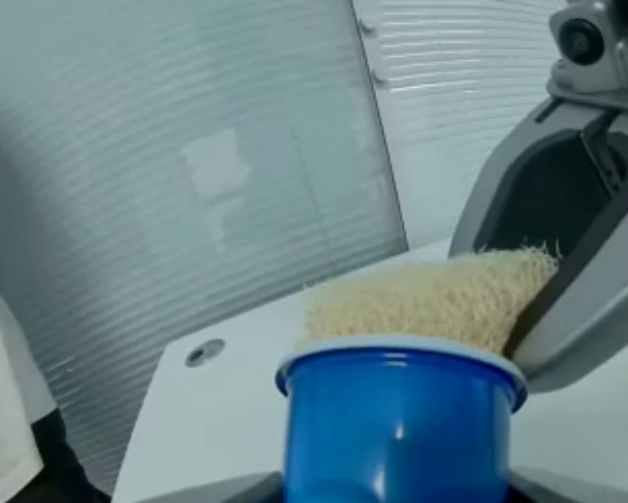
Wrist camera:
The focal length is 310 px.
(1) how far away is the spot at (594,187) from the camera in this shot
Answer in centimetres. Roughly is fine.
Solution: 10cm
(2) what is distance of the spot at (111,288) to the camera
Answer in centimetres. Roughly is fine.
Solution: 55cm
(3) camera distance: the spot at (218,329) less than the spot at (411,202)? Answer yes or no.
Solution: yes
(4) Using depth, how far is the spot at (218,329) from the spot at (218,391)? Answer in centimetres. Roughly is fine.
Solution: 17cm
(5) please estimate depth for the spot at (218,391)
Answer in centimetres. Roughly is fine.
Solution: 35cm
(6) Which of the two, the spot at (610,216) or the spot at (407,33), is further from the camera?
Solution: the spot at (407,33)
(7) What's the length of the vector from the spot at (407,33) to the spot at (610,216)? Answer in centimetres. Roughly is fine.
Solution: 61cm
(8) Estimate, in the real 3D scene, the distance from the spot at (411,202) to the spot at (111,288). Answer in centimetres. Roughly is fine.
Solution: 58cm
